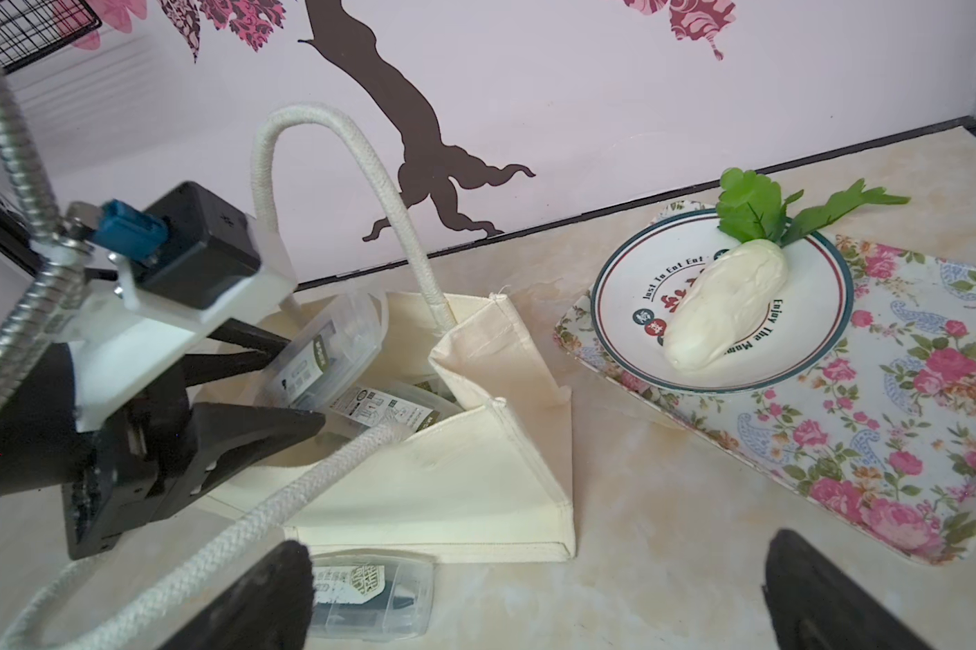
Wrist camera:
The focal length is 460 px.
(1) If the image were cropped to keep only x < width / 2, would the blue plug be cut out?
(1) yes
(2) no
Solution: 2
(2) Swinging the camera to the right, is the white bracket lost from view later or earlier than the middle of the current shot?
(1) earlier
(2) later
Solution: 1
